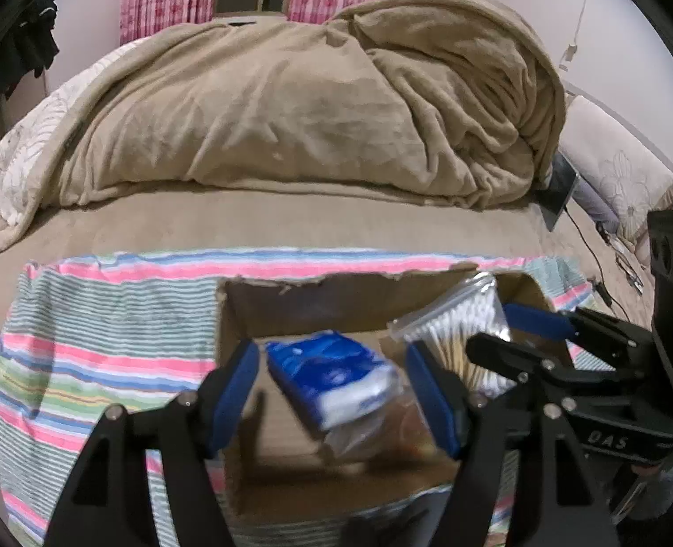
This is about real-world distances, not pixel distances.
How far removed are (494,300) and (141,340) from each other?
10.95 inches

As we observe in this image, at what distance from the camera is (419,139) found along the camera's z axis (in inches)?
13.73

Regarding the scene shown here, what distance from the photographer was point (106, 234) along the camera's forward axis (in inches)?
9.98

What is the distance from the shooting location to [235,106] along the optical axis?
0.884 ft

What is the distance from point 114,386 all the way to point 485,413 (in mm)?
248

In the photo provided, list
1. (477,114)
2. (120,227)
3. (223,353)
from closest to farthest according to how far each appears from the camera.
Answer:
(223,353), (120,227), (477,114)

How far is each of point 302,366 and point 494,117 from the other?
1.529 ft

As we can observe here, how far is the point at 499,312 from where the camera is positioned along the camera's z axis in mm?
162

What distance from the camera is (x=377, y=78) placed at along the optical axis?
30.9 centimetres

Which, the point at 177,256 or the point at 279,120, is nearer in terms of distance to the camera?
the point at 177,256

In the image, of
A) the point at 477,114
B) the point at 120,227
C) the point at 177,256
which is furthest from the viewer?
the point at 477,114

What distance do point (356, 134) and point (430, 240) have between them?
17.6cm

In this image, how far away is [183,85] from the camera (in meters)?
0.27

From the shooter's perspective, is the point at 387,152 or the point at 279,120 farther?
the point at 387,152

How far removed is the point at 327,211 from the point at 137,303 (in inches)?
9.87

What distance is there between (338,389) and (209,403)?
0.253 feet

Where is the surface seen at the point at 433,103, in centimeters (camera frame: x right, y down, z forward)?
(14.8, -25.5, 33.2)

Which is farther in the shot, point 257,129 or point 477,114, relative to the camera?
point 477,114

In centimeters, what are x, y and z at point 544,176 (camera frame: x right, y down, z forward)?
(54.6, -25.6, 52.2)

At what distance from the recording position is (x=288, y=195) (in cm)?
35.6

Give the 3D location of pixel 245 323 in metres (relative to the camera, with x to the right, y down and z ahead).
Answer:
(-0.061, 0.033, 0.171)

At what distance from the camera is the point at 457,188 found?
1.337ft

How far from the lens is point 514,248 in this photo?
408 millimetres
